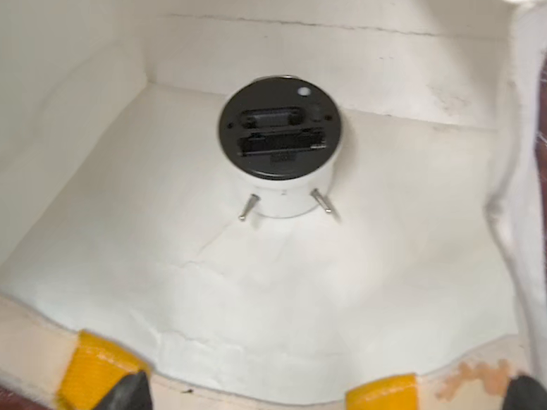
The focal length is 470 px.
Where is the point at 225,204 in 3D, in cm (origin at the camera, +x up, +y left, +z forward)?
(0.2, 3.1, 33.3)

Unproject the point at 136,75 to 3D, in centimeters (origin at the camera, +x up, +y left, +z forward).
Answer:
(9.3, 10.3, 36.3)

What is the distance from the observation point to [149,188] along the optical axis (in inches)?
13.12

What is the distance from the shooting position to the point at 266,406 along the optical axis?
266 mm

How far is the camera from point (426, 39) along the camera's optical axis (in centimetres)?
32.0

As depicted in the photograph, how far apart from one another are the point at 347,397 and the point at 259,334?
0.215 ft

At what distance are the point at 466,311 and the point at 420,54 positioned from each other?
0.19 m

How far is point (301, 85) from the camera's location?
0.32 metres

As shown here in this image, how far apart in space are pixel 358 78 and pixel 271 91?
81 mm

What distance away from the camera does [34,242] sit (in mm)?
266

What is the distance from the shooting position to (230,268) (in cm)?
30.9

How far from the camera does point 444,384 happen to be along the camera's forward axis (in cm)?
20.5

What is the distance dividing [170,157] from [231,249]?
8.2 centimetres

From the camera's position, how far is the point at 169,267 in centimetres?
30.5

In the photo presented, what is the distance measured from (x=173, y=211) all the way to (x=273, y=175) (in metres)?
0.08

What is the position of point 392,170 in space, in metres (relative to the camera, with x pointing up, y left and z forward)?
(0.025, -0.089, 0.345)

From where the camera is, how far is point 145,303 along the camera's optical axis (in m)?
0.28
